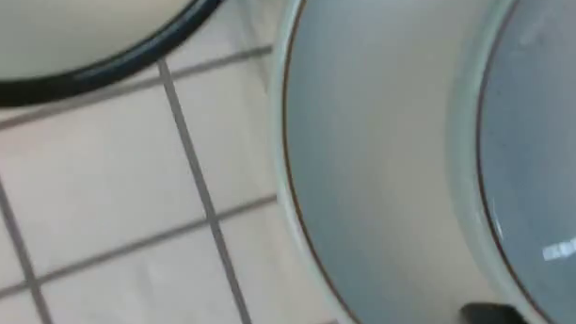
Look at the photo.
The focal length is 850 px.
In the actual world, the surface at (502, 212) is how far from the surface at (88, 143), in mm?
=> 115
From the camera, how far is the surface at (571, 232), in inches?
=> 9.7
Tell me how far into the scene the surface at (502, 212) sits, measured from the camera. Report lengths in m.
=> 0.239
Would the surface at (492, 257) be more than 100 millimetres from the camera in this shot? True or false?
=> True.
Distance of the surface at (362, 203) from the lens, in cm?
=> 22.2
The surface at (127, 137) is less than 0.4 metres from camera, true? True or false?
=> True.
